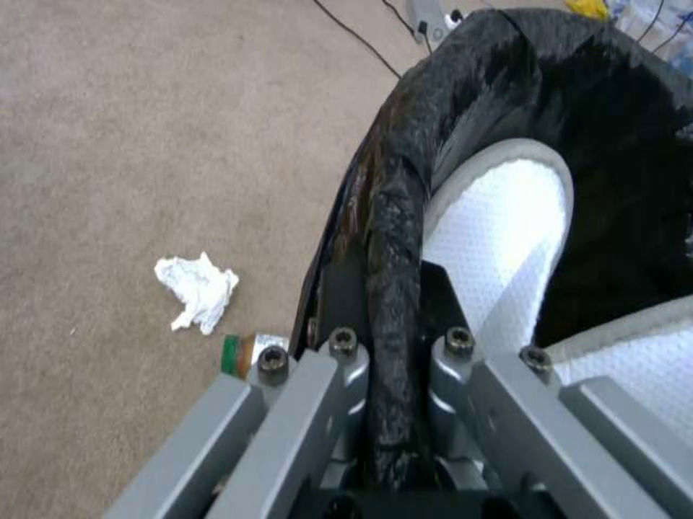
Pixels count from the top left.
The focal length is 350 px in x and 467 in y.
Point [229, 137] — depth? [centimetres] Around 74.5 centimeters.
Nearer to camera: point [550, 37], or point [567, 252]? Point [550, 37].
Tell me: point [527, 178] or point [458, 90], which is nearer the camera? Point [458, 90].
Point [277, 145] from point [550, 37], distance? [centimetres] Around 69.3 centimeters.
